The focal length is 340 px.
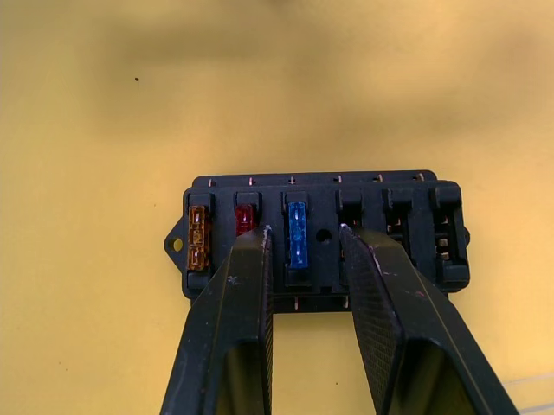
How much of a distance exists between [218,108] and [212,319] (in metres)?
0.107

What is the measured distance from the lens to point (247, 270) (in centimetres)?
7.1

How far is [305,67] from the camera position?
154mm

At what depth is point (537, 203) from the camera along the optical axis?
0.468ft

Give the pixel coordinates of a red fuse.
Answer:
(245,219)

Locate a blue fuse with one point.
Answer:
(296,234)

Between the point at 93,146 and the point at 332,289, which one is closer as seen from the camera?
the point at 332,289

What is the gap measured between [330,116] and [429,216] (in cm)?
6.4

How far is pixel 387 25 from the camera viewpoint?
0.160 meters

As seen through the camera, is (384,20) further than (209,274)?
Yes

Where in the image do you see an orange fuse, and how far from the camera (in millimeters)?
[199, 238], 104 millimeters

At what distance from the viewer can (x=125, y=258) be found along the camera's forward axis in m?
0.132

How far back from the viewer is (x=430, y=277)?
0.104 m

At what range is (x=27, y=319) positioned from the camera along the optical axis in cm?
12.7

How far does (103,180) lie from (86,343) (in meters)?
0.063

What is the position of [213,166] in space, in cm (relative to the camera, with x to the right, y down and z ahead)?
(-2.6, -1.6, 14.2)

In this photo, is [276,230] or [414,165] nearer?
[276,230]

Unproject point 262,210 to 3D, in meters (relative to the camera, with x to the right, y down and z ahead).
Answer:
(-0.005, 0.002, 0.109)

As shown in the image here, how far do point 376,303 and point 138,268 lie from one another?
98 mm

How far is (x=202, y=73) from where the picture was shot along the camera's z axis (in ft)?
0.494
